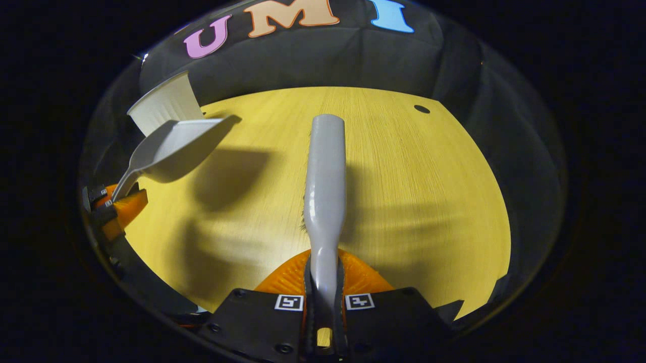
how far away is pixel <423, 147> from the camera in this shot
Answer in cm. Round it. Roughly 19 cm.
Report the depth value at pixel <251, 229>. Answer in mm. Approximately 161 mm.
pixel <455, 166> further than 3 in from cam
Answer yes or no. Yes
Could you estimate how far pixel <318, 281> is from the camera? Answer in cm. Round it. 9 cm from the camera.
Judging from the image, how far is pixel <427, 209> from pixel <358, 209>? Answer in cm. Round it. The distance is about 8 cm.
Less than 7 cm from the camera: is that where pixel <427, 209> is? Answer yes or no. No
